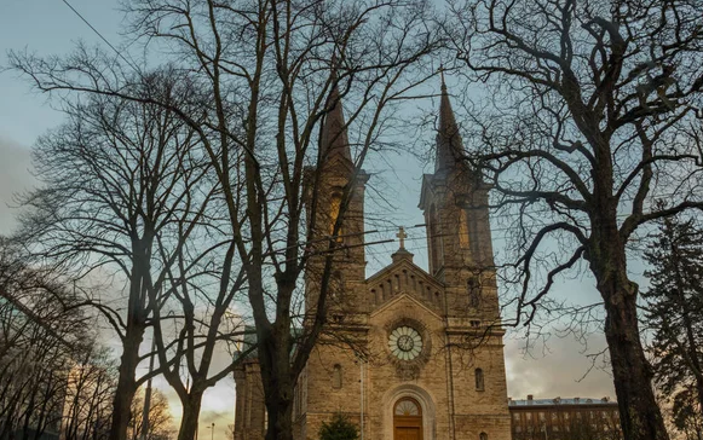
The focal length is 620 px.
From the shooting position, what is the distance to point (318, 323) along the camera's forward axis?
11.9 metres

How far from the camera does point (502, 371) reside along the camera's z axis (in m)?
36.3

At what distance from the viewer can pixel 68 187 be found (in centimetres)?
1445

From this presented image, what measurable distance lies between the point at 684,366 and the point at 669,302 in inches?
204

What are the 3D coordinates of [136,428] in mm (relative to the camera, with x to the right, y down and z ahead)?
(-21780, 21107, 62710)

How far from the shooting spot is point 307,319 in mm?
14919

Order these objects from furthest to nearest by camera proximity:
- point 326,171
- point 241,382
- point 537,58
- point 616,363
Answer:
point 241,382 → point 326,171 → point 537,58 → point 616,363

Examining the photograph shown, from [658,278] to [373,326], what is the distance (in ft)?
60.1

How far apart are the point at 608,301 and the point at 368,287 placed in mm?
28790

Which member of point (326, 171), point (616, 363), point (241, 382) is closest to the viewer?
point (616, 363)

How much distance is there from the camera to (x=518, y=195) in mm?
10264

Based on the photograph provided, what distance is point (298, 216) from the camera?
11.8 meters

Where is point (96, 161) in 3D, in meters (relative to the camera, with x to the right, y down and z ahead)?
(-6.41, -1.47, 15.54)

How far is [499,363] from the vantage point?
120ft

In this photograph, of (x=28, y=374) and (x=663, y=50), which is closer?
(x=663, y=50)

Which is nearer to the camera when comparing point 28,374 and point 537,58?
point 537,58

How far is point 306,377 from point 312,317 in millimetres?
22015

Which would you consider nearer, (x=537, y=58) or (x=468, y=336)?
(x=537, y=58)

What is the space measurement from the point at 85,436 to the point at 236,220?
119ft

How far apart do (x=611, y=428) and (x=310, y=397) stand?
51258 mm

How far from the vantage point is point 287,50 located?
12.0 metres

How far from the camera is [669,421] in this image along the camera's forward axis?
29462 mm

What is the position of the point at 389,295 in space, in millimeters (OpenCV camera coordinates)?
(2280, 4595, 37605)
